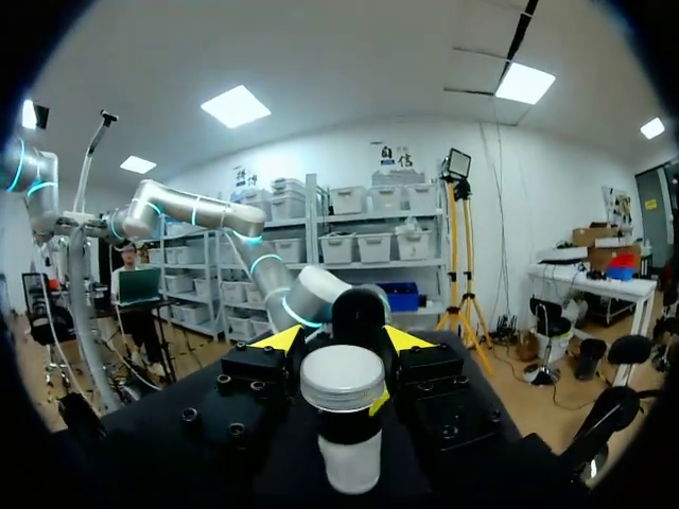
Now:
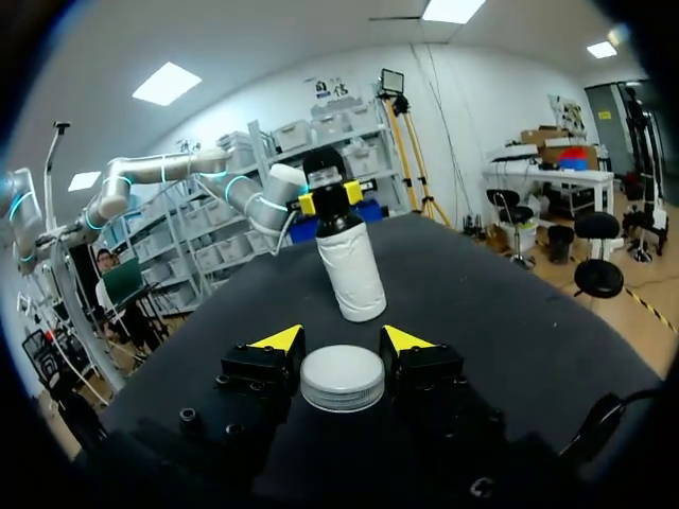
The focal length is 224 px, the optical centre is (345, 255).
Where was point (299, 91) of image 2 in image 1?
[365, 151]
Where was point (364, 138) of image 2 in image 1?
[419, 219]
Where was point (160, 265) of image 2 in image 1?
[186, 278]
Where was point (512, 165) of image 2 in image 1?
[561, 271]
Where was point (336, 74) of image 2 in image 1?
[404, 143]
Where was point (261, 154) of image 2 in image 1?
[312, 210]
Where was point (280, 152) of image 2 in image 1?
[332, 213]
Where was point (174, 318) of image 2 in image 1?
[179, 330]
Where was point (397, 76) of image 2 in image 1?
[464, 158]
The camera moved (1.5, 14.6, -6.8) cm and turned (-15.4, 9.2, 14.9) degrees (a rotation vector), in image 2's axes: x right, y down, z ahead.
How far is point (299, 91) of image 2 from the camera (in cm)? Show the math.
Match in image 1: (365, 151)
Lens distortion: too large to triangulate
Depth by eye: about 202.8 cm
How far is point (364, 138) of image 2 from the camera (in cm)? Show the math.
Match in image 1: (419, 219)
Lens distortion: too large to triangulate
Depth by eye: about 194.2 cm
